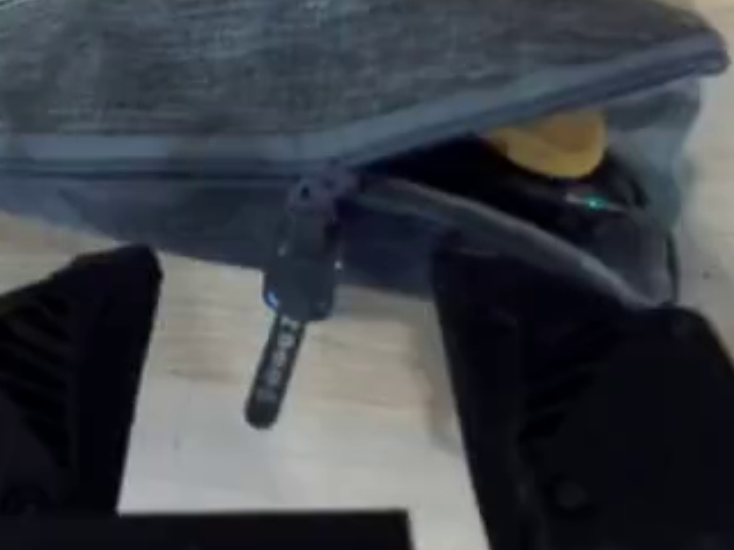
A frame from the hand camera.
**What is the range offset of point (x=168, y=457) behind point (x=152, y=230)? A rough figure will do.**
My estimate is 11 cm.

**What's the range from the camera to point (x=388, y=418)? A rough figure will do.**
About 30 cm.

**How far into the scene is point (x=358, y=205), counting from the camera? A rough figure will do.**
It's roughly 21 cm from the lens.

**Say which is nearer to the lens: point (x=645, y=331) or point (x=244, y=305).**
Point (x=645, y=331) is closest.

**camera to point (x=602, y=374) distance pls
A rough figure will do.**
The camera is 14 cm from point (x=602, y=374).

